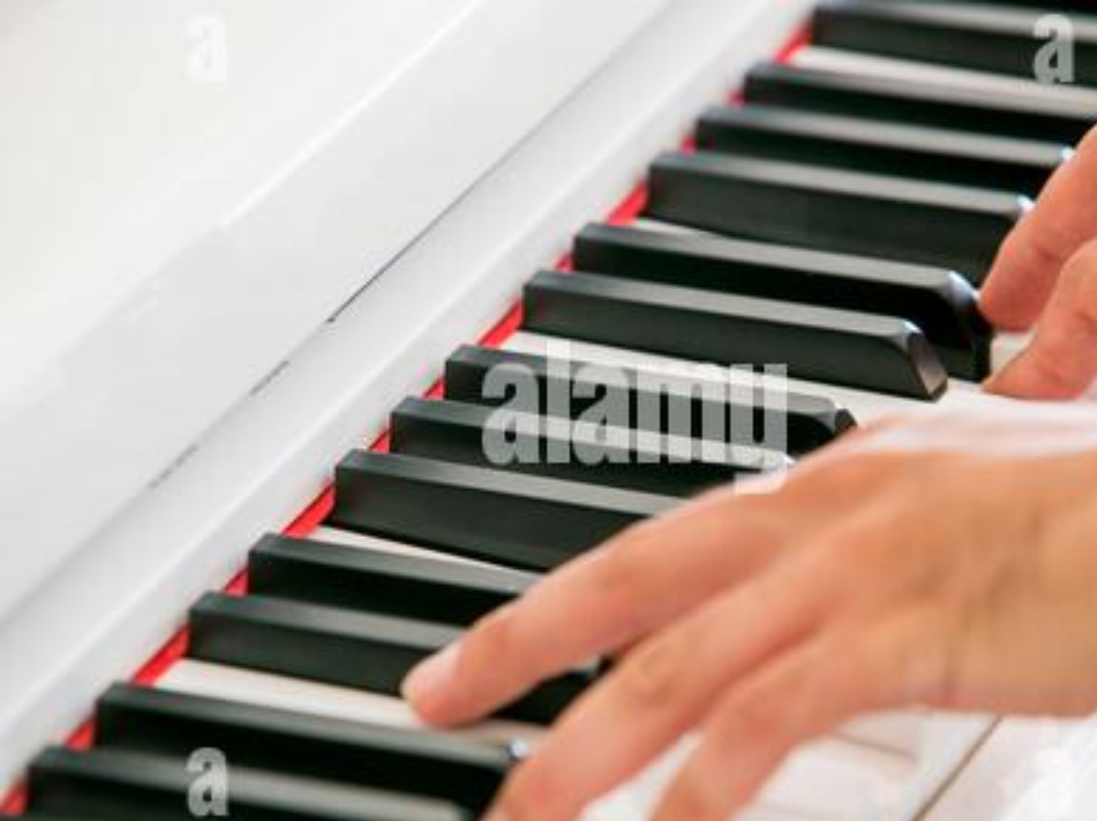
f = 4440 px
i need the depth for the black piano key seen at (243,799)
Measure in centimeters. Estimated at 81.0 centimeters.
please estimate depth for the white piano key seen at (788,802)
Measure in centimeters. Somewhere near 81.8 centimeters.
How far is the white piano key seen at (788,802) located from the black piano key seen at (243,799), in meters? ~0.100 meters
